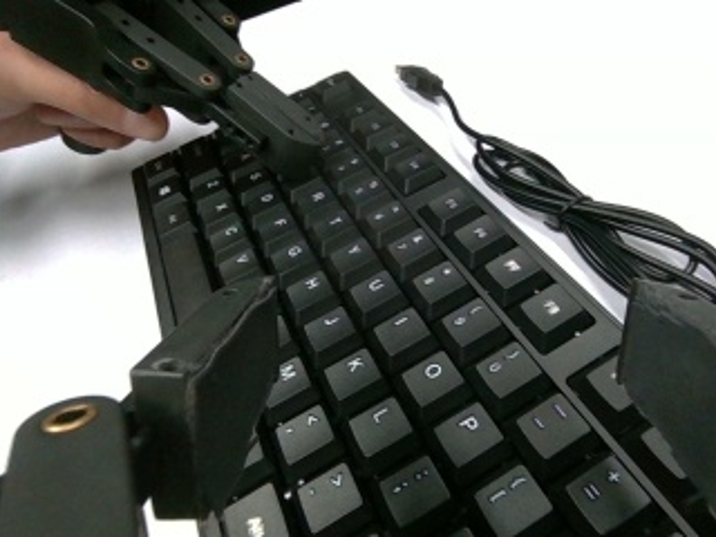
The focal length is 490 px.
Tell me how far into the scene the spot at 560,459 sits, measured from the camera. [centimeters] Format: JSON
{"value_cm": 11.4}

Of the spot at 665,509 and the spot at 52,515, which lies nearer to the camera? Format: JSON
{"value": "spot at 52,515"}

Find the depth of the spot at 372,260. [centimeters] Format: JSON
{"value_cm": 17.2}

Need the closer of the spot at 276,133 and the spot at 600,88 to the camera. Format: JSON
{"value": "spot at 276,133"}

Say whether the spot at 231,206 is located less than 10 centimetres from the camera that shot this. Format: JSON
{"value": false}

